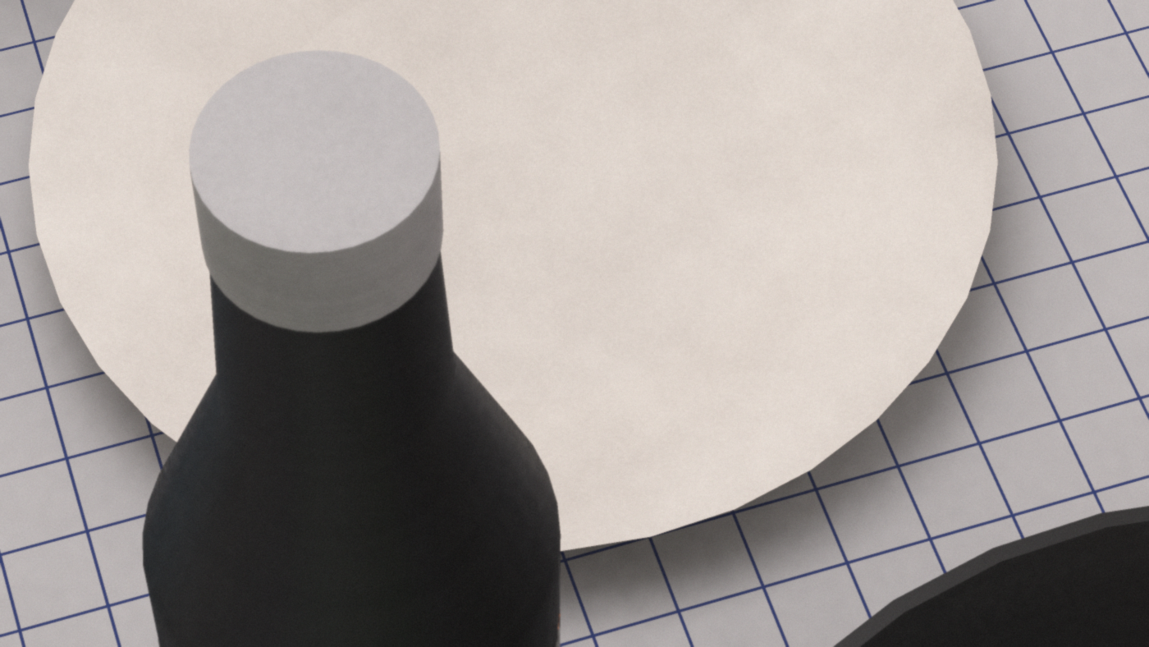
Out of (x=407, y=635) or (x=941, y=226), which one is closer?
(x=407, y=635)

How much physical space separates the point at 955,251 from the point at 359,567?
237 mm

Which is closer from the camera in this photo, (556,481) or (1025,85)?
(556,481)

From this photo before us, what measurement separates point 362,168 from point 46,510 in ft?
0.845

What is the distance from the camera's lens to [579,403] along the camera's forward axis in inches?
25.02

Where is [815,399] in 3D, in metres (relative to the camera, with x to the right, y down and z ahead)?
(0.046, 0.015, 0.625)

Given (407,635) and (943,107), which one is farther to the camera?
(943,107)

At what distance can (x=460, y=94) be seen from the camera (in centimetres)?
67.8

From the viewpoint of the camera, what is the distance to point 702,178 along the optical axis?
667mm

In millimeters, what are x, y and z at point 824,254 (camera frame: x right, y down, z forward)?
(50, -14, 651)

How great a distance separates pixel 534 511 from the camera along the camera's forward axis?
1.501 feet

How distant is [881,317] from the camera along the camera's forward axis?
2.085 ft

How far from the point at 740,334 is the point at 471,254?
57 mm

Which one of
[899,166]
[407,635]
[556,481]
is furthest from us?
[899,166]

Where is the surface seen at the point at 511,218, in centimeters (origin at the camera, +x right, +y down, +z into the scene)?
(-1.3, -2.1, 66.1)

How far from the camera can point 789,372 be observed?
63.2cm

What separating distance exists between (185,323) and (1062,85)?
0.631ft

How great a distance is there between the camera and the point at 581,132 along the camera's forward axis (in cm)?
67.3

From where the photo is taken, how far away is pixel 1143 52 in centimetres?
69.1

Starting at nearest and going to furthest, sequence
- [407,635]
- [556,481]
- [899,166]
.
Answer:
[407,635] < [556,481] < [899,166]

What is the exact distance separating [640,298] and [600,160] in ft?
0.115

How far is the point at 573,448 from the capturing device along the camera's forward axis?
624mm

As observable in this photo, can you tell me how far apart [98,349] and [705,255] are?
0.123 metres
